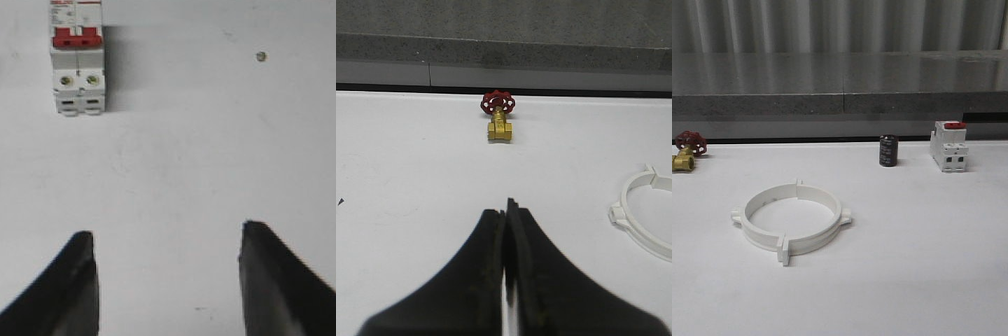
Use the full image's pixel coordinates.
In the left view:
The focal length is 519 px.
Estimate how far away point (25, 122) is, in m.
0.386
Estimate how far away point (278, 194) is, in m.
0.385
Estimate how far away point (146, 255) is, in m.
0.357
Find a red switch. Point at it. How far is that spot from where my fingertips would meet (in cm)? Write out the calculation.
Where the fingertips would meet: pixel (178, 268), depth ≈ 11.7 cm
Red switch: pixel (75, 56), depth ≈ 34.5 cm
Ahead = object depth − fingertip depth = 34.5 − 11.7 = 22.8 cm
Right of the fingertips ≈ -6.2 cm
Down from the fingertips ≈ -7.7 cm
Total distance = √(ahead² + right² + down²) = √(22.8² + (-6.2)² + (-7.7)²) = 24.9 cm
